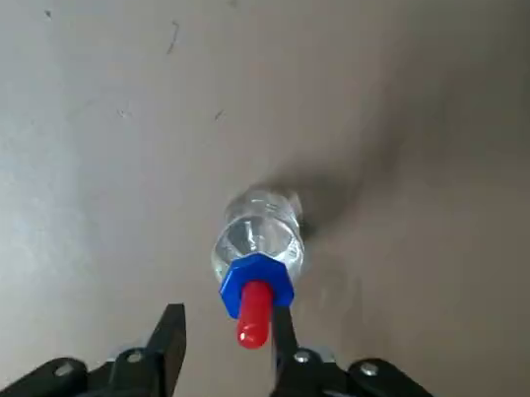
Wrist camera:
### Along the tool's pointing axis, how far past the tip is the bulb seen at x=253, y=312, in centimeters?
0.9 centimeters

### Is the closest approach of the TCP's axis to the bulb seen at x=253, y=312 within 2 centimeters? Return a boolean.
true

